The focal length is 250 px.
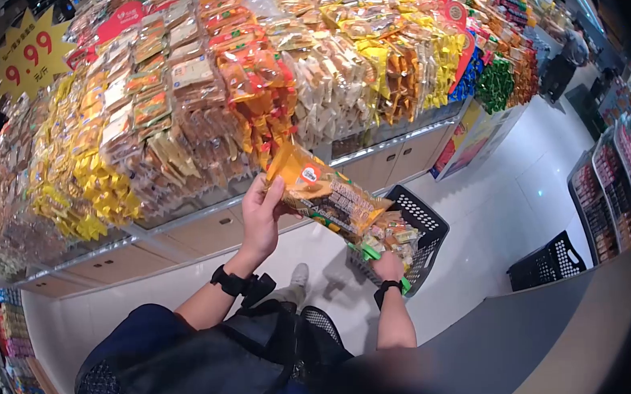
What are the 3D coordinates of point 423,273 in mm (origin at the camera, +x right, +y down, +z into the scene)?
(477, 331, 968)

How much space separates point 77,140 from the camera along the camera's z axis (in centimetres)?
49.3

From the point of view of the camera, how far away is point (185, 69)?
54.4 cm

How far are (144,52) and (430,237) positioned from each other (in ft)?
4.999

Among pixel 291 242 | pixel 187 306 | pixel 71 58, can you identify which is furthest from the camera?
pixel 291 242

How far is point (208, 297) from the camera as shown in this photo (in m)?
0.346

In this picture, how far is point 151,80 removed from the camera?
0.545 meters

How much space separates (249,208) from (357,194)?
0.160m

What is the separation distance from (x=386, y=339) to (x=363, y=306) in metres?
1.019

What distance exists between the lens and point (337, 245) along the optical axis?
1555mm

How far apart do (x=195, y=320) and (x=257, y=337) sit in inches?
4.20

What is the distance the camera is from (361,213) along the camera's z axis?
36.1 centimetres

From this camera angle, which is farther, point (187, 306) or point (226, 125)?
point (226, 125)

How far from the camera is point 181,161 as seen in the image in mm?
658

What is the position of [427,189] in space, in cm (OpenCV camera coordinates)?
(83.2, -4.8, 168.9)

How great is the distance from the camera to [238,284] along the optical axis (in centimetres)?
36.3

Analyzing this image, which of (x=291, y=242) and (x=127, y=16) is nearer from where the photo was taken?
(x=127, y=16)

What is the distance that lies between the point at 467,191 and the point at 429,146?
635mm

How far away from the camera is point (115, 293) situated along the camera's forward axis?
1.166 m

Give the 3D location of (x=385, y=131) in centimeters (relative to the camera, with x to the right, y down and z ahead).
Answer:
(31.5, -28.0, 103.1)

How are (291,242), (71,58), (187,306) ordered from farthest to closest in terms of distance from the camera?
(291,242) > (71,58) > (187,306)

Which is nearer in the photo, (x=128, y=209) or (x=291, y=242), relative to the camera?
(x=128, y=209)

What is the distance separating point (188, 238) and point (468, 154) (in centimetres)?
181.1
